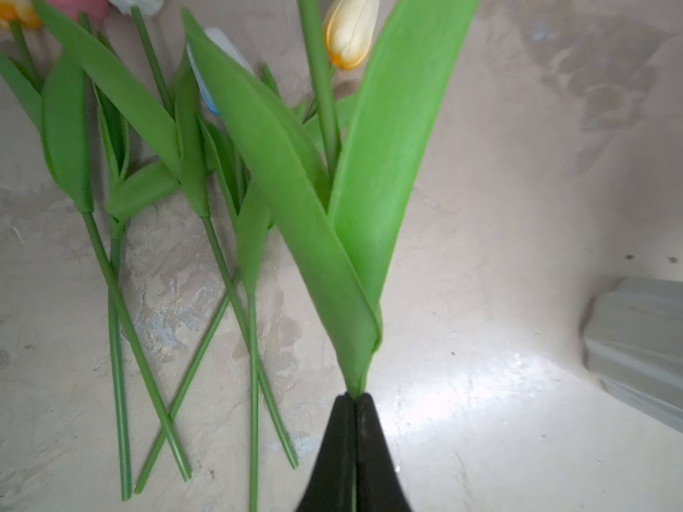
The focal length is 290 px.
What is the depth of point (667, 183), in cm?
20.9
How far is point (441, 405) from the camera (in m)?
0.201
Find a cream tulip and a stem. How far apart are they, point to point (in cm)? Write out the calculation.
Cream tulip: pixel (350, 22), depth ≈ 17.1 cm
Stem: pixel (117, 297), depth ≈ 18.0 cm
Difference across the image ≈ 21.3 cm
Depth difference = 18.0 − 17.1 = 0.9 cm
Total distance = √(difference across the image² + depth difference²) = √(21.3² + 0.9²) = 21.3 cm
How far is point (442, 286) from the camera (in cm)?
20.2
